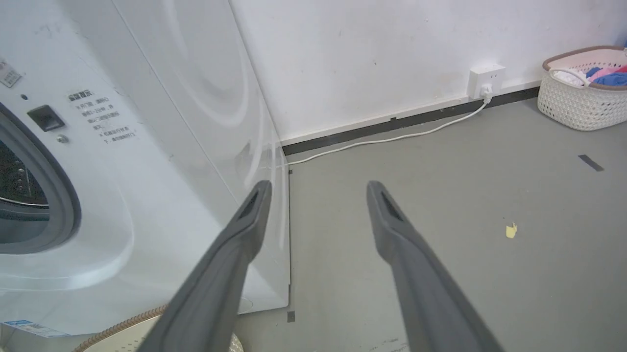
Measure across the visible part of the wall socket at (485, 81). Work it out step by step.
True span ≈ 10.7 cm
Edges: (469, 79), (502, 84)
Span in the image = √((502 − 469)² + (84 − 79)²) = 33 px
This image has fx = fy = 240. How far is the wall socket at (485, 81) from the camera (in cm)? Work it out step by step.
Depth = focal length × true span / span in the image = 240 × 10.7 / 33 = 77.8 cm
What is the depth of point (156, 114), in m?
0.211
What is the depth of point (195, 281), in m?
0.063
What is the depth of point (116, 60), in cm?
17.8
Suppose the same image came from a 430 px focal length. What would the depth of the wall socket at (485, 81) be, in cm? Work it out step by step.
Depth = focal length × true span / span in the image = 430 × 10.7 / 33 = 139.4 cm
